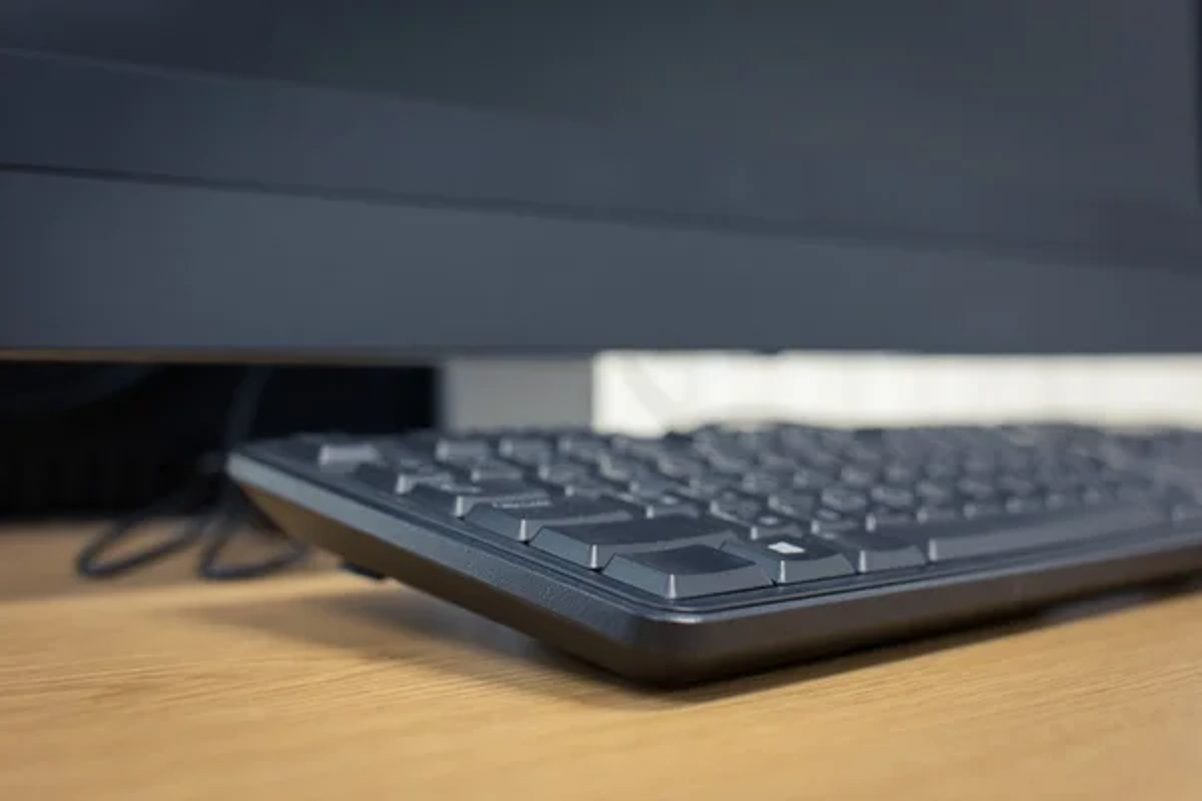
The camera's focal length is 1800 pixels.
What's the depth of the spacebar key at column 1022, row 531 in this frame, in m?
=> 0.471 metres.
